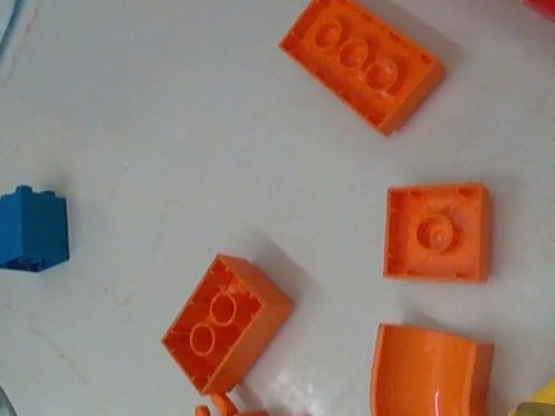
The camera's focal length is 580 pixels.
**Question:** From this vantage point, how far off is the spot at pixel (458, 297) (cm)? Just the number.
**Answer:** 20.1

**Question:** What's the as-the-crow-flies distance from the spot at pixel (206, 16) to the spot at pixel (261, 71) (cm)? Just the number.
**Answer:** 5.2

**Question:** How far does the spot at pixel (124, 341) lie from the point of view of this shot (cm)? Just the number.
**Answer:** 28.6

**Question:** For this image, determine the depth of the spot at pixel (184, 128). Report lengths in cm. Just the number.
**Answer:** 28.8

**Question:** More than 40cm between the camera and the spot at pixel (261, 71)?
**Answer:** nope

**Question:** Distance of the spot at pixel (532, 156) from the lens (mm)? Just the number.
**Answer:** 197

